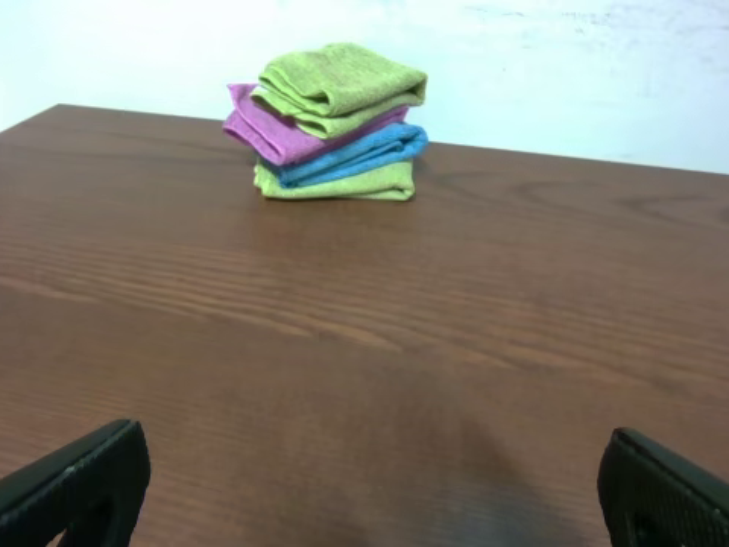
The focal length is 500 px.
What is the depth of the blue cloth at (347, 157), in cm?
49.4
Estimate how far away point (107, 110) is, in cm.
65.1
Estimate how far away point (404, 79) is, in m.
0.477
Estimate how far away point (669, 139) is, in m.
0.587
